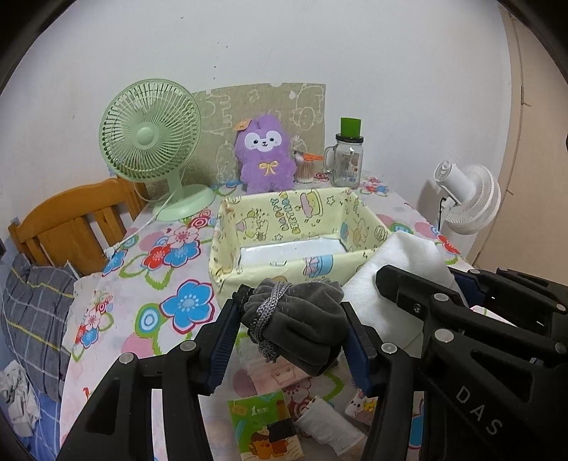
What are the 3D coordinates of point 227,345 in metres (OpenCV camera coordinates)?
(-0.026, 0.044, 0.088)

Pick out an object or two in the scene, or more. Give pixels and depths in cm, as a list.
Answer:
- white roll (330, 427): 14.2 cm
- tissue pack (265, 431): 13.5 cm

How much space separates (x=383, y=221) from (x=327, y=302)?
37.4cm

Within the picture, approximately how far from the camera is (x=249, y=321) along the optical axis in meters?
0.101

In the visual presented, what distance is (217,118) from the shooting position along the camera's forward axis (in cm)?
49.6

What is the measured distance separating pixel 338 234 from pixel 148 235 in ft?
1.295

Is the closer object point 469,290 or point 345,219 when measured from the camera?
point 469,290

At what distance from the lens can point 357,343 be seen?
8.1 cm

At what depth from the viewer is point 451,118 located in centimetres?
56.5

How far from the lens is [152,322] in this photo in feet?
0.811

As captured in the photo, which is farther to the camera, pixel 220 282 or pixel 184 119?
pixel 184 119

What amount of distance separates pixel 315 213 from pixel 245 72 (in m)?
0.447

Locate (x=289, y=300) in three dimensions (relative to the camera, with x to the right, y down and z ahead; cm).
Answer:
(0.1, 2.6, 10.4)

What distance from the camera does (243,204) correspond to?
0.305 metres

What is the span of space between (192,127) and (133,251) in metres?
0.275

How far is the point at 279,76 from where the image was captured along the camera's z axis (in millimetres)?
451

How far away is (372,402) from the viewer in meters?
0.150

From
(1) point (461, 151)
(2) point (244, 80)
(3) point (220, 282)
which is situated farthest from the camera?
(1) point (461, 151)
